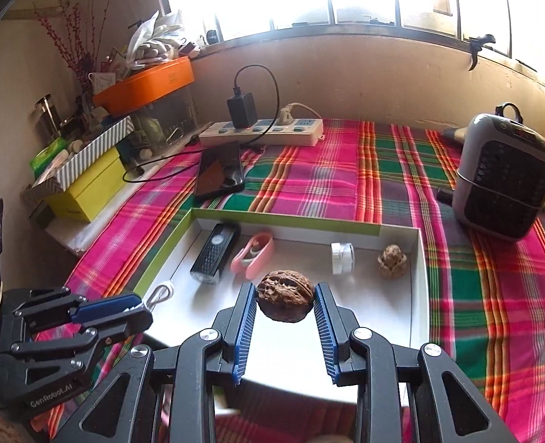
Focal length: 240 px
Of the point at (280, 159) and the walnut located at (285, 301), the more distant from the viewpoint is the point at (280, 159).
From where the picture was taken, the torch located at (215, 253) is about 22 centimeters away.
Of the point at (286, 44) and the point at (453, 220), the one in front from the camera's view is the point at (453, 220).
